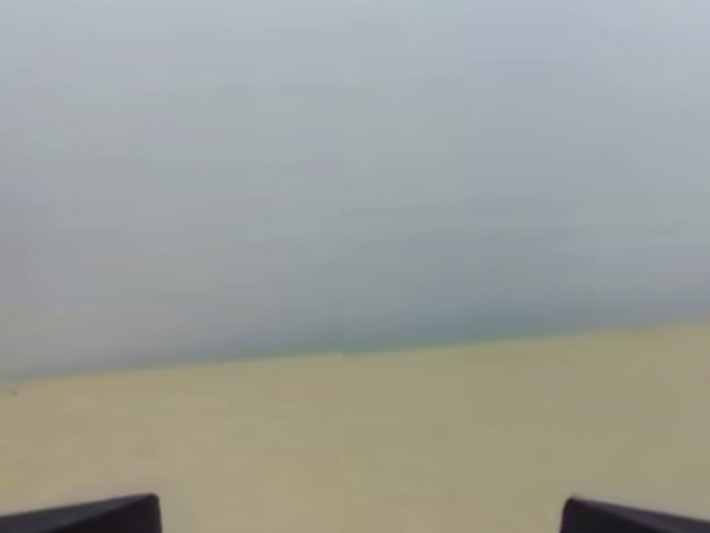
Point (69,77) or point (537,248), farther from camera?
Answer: Point (537,248)
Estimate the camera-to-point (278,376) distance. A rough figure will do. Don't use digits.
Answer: Forty-eight centimetres
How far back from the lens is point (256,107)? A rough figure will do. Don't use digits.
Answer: Fifty-four centimetres
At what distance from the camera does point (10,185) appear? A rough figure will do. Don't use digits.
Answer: Fifty-two centimetres
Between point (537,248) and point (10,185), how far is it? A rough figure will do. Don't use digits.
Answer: Forty-seven centimetres
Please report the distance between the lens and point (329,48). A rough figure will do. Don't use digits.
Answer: Fifty-four centimetres
